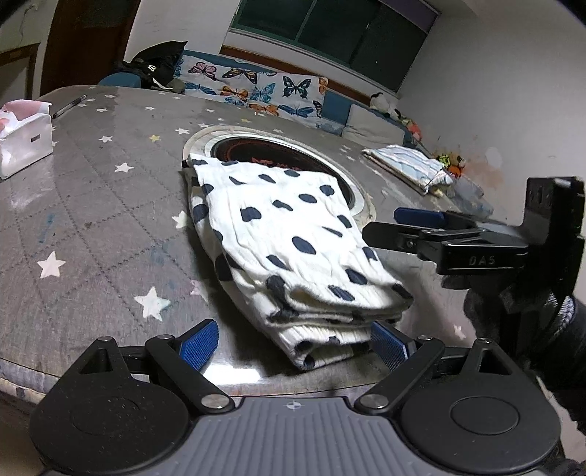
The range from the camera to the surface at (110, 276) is 16.4 cm.
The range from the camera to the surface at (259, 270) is 16.3 cm.
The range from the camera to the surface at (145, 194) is 24.1 cm.
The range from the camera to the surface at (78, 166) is 22.9 cm.
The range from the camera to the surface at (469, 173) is 191.0 cm.
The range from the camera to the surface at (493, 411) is 4.5 cm.
